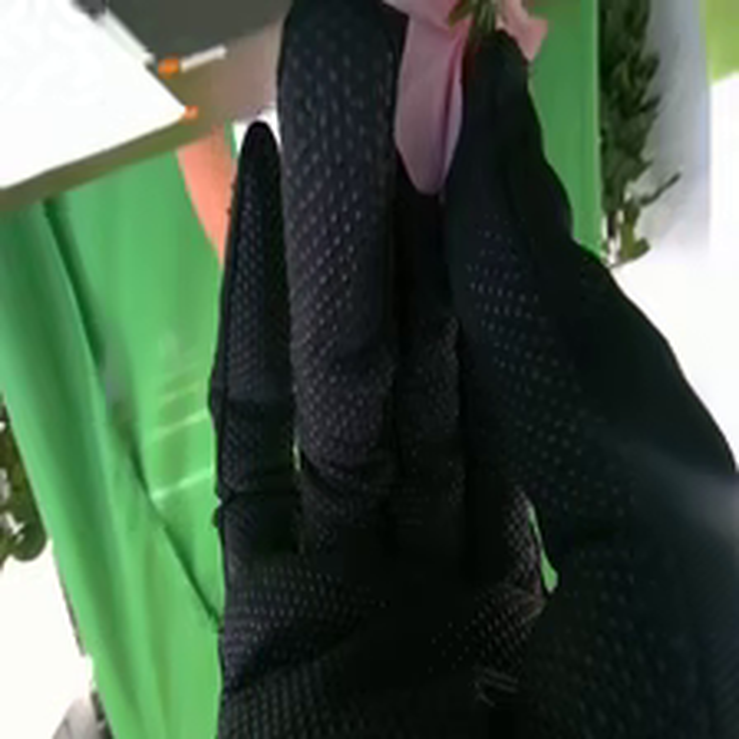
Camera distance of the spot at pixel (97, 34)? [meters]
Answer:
0.148 metres
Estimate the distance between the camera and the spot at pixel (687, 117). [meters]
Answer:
2.355 metres
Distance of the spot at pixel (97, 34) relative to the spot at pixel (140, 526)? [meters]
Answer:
1.245 metres
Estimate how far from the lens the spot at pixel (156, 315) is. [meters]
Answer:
1.109 metres
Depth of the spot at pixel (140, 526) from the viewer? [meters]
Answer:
1.165 metres
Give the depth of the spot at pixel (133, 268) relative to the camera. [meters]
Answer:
1.081 metres
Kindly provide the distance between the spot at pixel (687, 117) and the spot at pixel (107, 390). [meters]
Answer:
3.211 metres
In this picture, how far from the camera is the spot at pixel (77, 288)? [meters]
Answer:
1.098 metres
